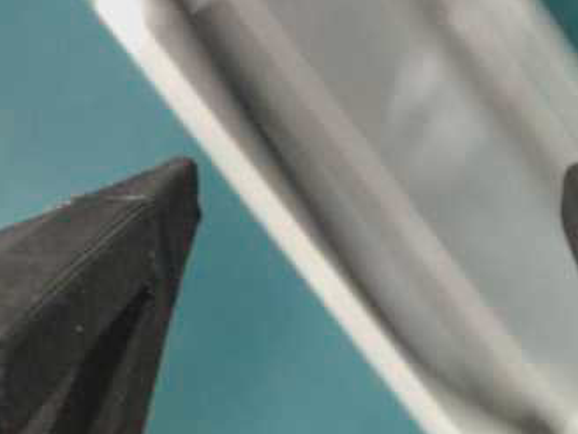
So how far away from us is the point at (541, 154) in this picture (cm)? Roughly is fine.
~21 centimetres.
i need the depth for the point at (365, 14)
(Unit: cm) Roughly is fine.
~20 centimetres.
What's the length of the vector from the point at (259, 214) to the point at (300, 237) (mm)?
~24 millimetres.
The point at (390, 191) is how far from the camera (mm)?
~203 millimetres.
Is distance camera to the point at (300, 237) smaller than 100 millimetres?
No.
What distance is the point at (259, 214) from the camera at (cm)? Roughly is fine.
~23 centimetres.
